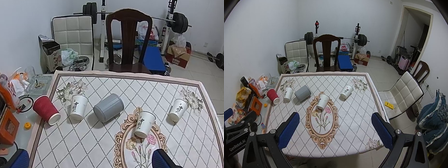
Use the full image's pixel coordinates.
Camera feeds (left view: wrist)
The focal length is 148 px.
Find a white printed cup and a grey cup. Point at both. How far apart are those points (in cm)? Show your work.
White printed cup: at (78, 106), depth ≈ 60.0 cm
Grey cup: at (108, 108), depth ≈ 56.8 cm
Offset across the image ≈ 11.9 cm
Depth offset = 60.0 - 56.8 = 3.2 cm
Straight-line distance = sqrt(offset across the image^2 + depth offset^2) = sqrt(11.9^2 + 3.2^2) = 12.3 cm
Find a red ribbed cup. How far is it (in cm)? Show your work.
Position in the image: (45, 109)
Opposite edges: (36, 99), (58, 121)
Apparent span = sqrt((58 - 36)^2 + (121 - 99)^2) = 31 px
Actual span ≈ 13.2 cm
Distance = focal length * actual span / apparent span = 148 * 13.2 / 31 = 63.0 cm
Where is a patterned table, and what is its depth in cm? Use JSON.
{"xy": [79, 159], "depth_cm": 52.0}
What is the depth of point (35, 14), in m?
0.95
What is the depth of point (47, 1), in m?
1.09
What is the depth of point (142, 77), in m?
0.78
